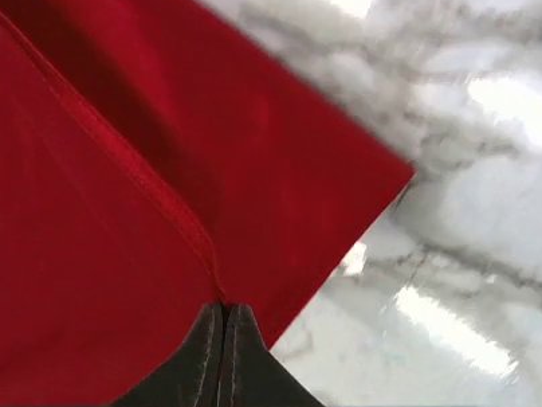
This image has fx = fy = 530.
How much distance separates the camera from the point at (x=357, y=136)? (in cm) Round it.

23 cm

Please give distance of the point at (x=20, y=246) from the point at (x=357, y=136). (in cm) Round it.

20 cm

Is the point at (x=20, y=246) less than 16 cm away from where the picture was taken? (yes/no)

no

